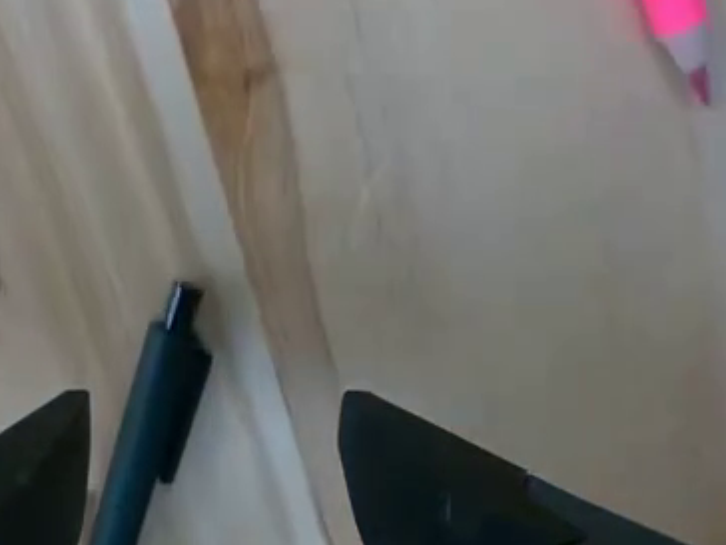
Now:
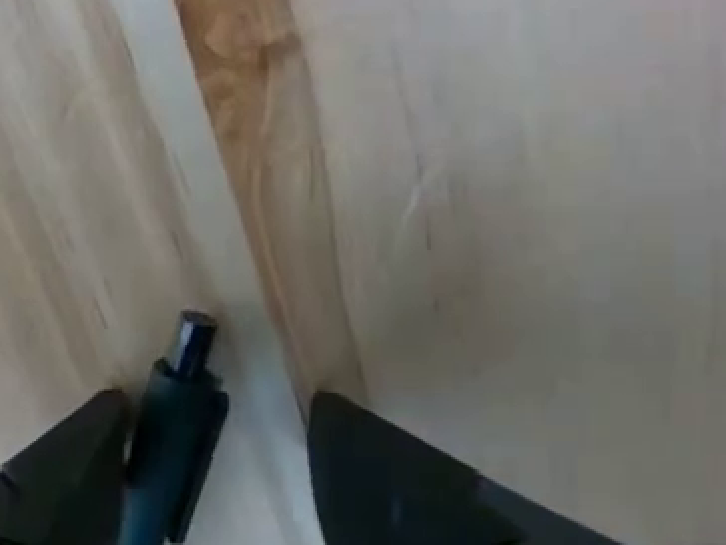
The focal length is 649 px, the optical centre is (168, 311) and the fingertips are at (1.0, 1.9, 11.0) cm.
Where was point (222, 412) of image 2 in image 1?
[206, 367]
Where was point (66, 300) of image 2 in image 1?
[83, 271]
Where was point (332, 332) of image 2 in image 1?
[301, 304]
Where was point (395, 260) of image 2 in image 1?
[352, 246]
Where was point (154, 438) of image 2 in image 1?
[147, 386]
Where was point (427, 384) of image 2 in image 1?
[379, 350]
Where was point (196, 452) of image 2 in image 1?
[183, 401]
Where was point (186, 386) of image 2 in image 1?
[176, 339]
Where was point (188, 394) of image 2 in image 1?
[177, 346]
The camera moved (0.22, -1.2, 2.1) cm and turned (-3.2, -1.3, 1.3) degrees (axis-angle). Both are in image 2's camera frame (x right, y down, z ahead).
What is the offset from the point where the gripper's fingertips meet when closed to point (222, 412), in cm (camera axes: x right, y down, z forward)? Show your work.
Match in image 1: (206, 367)
Lens distortion: small
Without the rotation = (206, 367) rotated by (3.2, 1.3, -1.3) degrees = (222, 330)
Shift in y = 330 - 412 = -82 px
Pixels from centre = 330 - 311 = 19 px
Depth = (focal length * move down - pixels from centre * move ahead) / shift = (649 * (-1.2) - 19 * 2.1) / (-82) = (-778.8 - 39.9) / (-82) = -818.7 / (-82) = 10.0 cm
Right of the camera = (x - centre x) * depth / focal length = (222 - 168) * 10.0 / 649 = 0.8 cm
Down from the camera = (y - centre y) * depth / focal length = (412 - 311) * 10.0 / 649 = 1.6 cm
From the fingertips = (right, down, depth) - fingertips = (0.8, 1.6, 10.0) - (1.0, 1.9, 11.0) = (-0.2, -0.3, -1.0) cm
Between the fingers? yes
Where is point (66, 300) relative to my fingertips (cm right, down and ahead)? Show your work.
Match in image 1: (83, 271)
Lens distortion: small
Without the rotation = (83, 271) rotated by (3.2, 1.3, -1.3) degrees = (96, 236)
Shift in y = 236 - 300 = -64 px
Pixels from centre = 236 - 311 = -75 px
Depth = (focal length * move down - pixels from centre * move ahead) / shift = (649 * (-1.2) - (-75) * 2.1) / (-64) = (-778.8 - (-157.5)) / (-64) = -621.3 / (-64) = 9.7 cm
Right of the camera = (x - centre x) * depth / focal length = (66 - 168) * 9.7 / 649 = -1.5 cm
Down from the camera = (y - centre y) * depth / focal length = (300 - 311) * 9.7 / 649 = -0.2 cm
From the fingertips = (right, down, depth) - fingertips = (-1.5, -0.2, 9.7) - (1.0, 1.9, 11.0) = (-2.5, -2.1, -1.3) cm
Between the fingers? no
